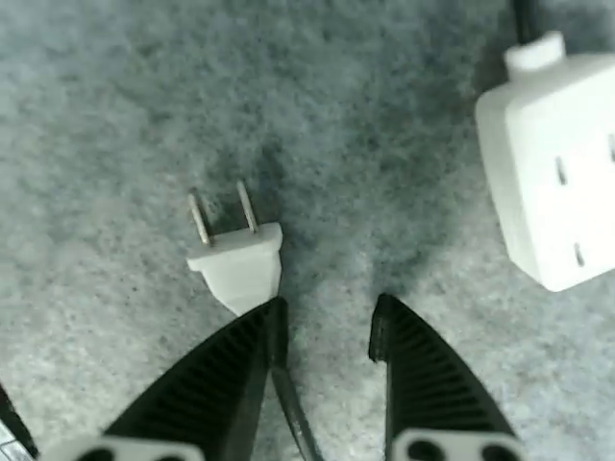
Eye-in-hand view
Give me the depth of the surface at (428, 23). Reply in plain English.
Along the camera's viewing axis, the surface at (428, 23) is 0.100 m out.

Order the surface at (190, 428) and the surface at (414, 259) by distance to the camera: which is closest? Reply in plain English.
Comparing the surface at (190, 428) with the surface at (414, 259), the nearer to the camera is the surface at (190, 428).

If you measured from the camera, would the surface at (326, 446) or the surface at (542, 181) be closer? Reply in plain English.
Weighing the surface at (326, 446) against the surface at (542, 181) for camera distance, the nearer is the surface at (542, 181).

Tell me the distance from the viewpoint to the surface at (284, 284). Reply in plain English.
From where the picture was taken, the surface at (284, 284) is about 0.121 m away.

0.09 m: is the surface at (439, 314) farther than that from the camera? (yes/no)
Yes.

